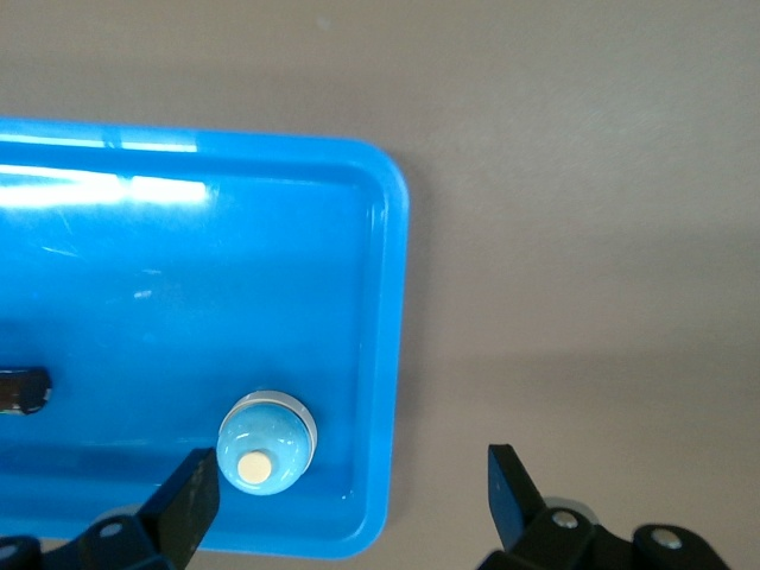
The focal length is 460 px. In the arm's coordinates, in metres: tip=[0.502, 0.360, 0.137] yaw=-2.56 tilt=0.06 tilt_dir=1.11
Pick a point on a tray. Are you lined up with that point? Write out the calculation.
Tray: at (188, 272)
Spot straight below the gripper: (373, 359)
Offset right in the picture ≈ -0.119 m
Offset up in the picture ≈ 0.051 m
Picture right, in the arm's axes = (cos(yaw), sin(yaw)) = (cos(-2.56), sin(-2.56)) = (-0.836, -0.549)
Picture up, in the arm's axes = (-sin(yaw), cos(yaw)) = (0.549, -0.836)
Move = offset right * picture right + offset up * picture up = -0.119 * (-0.836, -0.549) + 0.051 * (0.549, -0.836) = (0.127, 0.023) m
Target = tip + move = (0.502, 0.360) + (0.127, 0.023) = (0.629, 0.383) m
Length of the move = sqrt(0.127^2 + 0.023^2) = 0.129 m
Lined up (within 0.02 m)? 0.129 >= 0.02, so no
